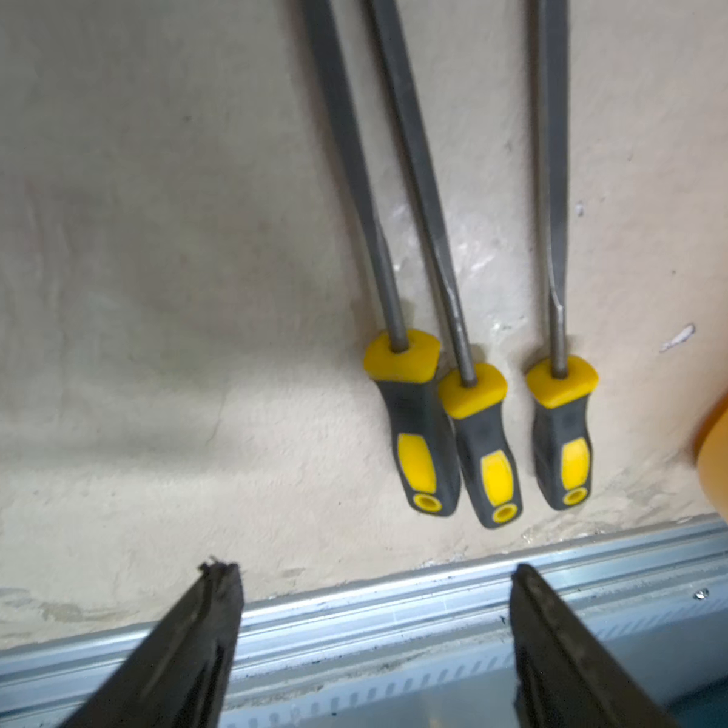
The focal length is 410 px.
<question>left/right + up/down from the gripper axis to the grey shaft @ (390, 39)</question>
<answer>2mm right, then 100mm up</answer>
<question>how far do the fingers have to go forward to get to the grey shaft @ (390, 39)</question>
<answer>around 13mm</answer>
